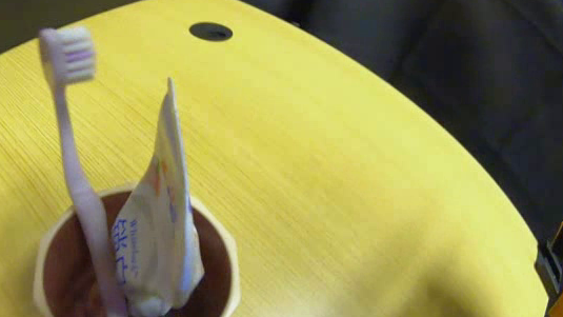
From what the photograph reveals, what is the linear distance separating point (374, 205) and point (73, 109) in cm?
28.0

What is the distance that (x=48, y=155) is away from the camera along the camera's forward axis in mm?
214

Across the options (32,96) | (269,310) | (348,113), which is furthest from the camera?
(348,113)

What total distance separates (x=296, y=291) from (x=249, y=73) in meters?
0.247

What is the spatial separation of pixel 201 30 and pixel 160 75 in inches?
4.56

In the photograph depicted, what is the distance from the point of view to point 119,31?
338 millimetres

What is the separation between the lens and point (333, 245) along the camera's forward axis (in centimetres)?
25.3

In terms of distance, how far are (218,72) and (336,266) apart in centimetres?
23.5

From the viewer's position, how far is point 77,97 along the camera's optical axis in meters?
0.259

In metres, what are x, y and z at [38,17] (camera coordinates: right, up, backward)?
(-0.231, 0.193, -0.269)

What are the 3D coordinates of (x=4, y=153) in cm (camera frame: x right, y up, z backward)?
(-21.2, 1.5, -20.0)

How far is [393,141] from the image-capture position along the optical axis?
36.6 cm

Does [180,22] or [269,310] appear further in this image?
[180,22]

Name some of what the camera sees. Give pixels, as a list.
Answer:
- pale toothbrush (89,212)
- white toothpaste tube (162,224)

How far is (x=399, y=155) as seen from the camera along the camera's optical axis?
35.5 centimetres

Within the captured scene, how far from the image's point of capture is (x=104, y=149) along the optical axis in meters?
0.234

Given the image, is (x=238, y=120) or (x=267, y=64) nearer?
(x=238, y=120)

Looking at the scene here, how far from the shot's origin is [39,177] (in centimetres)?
20.0
